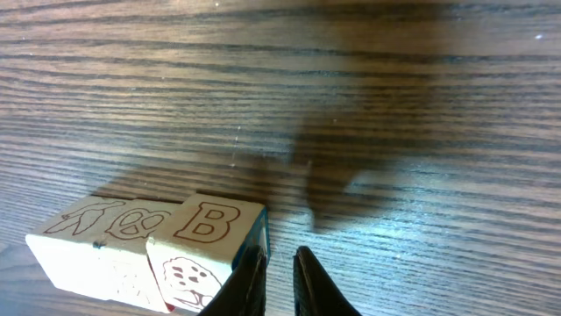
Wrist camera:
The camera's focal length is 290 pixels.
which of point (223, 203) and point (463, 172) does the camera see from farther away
Point (223, 203)
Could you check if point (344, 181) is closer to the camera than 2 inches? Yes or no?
No
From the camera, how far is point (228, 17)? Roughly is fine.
3 inches
